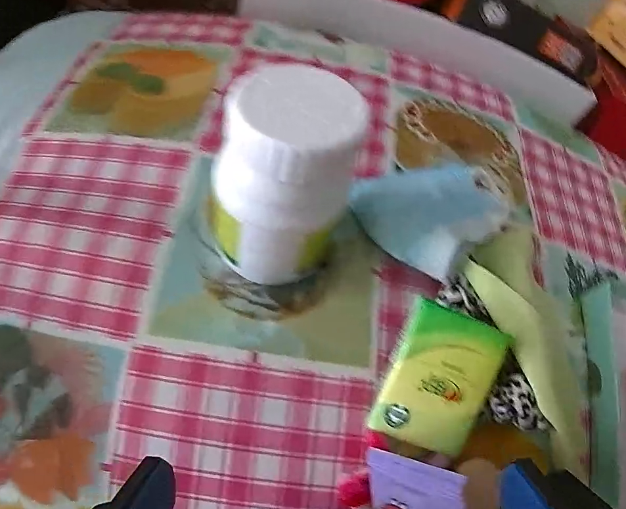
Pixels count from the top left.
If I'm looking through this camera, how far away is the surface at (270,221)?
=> That's 155 millimetres.
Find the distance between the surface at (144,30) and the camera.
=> It's roughly 300 millimetres from the lens.
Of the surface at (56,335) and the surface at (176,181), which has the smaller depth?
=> The surface at (56,335), I think.
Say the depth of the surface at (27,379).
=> The depth is 156 millimetres.
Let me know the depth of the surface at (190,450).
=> The surface at (190,450) sits about 161 millimetres away.
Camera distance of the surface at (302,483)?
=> That's 162 millimetres.
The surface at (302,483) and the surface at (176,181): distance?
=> Around 179 millimetres.
